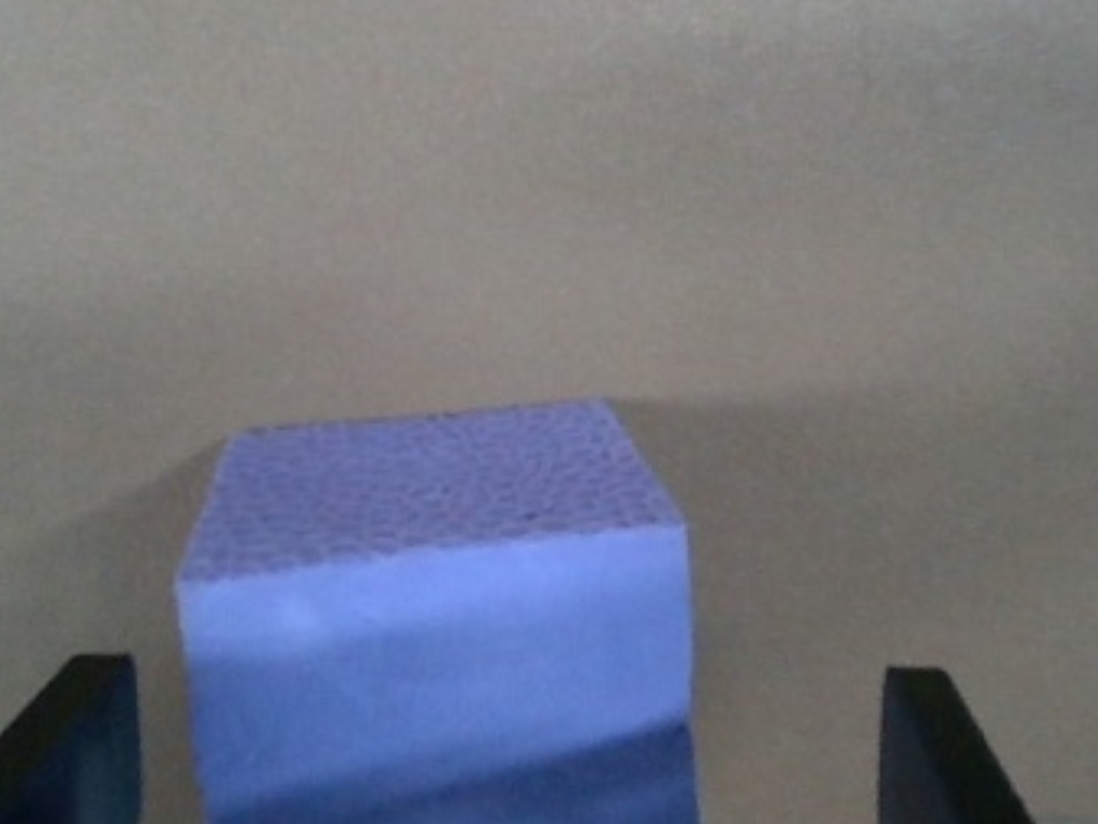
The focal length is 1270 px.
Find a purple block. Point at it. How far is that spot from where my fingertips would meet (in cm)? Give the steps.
Where the fingertips would meet: pixel (510, 728), depth ≈ 16.4 cm
Purple block: pixel (441, 737), depth ≈ 14.2 cm
Forward = object depth - fingertip depth = 14.2 - 16.4 = -2.2 cm
Right of the fingertips ≈ -0.6 cm
Down from the fingertips ≈ -0.8 cm
Distance = sqrt(forward^2 + right^2 + down^2) = sqrt((-2.2)^2 + (-0.6)^2 + (-0.8)^2) = 2.4 cm
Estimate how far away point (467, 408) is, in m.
0.199
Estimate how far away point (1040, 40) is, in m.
0.208
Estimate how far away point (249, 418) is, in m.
0.194
